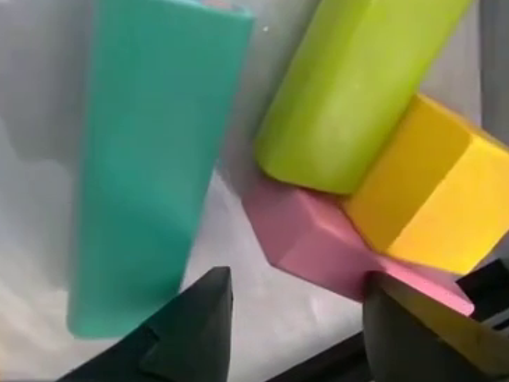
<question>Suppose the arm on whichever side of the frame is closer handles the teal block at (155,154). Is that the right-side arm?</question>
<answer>No</answer>
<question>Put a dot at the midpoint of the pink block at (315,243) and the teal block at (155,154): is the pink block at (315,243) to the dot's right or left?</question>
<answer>Right</answer>
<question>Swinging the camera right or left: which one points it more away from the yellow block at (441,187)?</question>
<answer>Left</answer>
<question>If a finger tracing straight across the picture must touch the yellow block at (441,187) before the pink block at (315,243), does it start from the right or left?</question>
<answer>Right</answer>
